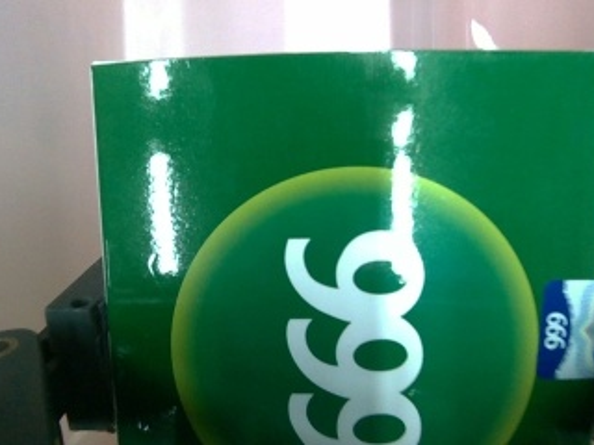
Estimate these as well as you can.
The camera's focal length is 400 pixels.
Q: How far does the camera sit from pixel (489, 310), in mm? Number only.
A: 65
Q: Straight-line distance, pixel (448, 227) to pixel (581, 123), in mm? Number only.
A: 25
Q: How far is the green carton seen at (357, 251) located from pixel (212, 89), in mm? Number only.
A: 33
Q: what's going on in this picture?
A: a shiny green box with white numbers inside a yellow-green circle fills most of the view, with a black gripper part at the left edge and a pale pinkish background.
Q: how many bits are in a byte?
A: there are eight bits in a byte.
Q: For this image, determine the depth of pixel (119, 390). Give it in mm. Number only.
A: 70
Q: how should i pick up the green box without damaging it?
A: hold it gently by its sides so the cardboard doesn't get crushed.
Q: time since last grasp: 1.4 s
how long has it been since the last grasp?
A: it's been 1.4 seconds since the last grasp.
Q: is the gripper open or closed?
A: i can't tell for sure, since only a black part of it shows at the left and the box hides the rest.
